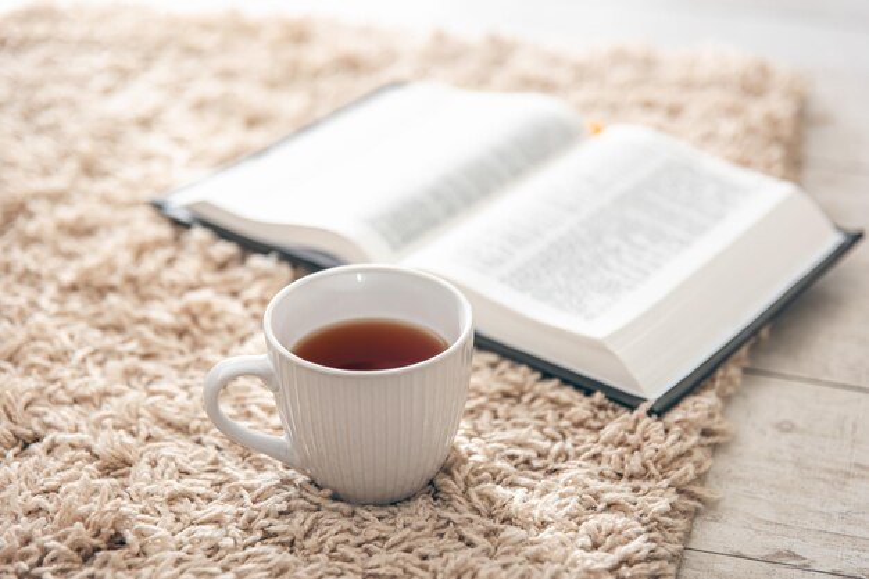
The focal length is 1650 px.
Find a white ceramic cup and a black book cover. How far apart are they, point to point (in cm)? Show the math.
White ceramic cup: at (357, 404), depth: about 68.0 cm
Black book cover: at (507, 350), depth: about 82.0 cm
Difference across the image: about 7.0 cm
Depth difference = 82.0 - 68.0 = 14.0 cm
Distance = sqrt(difference across the image^2 + depth difference^2) = sqrt(7.0^2 + 14.0^2) = 15.7 cm
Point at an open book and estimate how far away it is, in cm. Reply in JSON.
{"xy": [540, 228], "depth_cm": 87.6}
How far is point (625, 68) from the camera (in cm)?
117.5
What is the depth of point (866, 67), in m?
1.247
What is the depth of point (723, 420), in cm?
79.5
